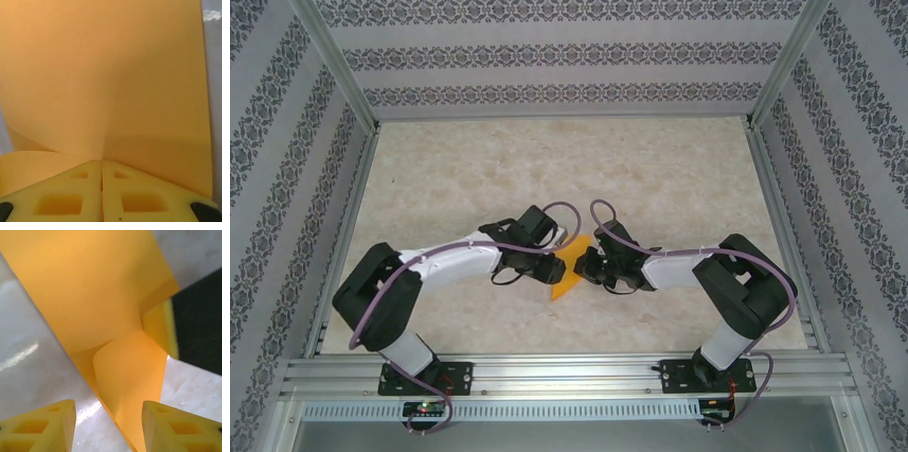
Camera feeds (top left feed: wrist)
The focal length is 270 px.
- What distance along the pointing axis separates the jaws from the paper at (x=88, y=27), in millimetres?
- ~12 mm
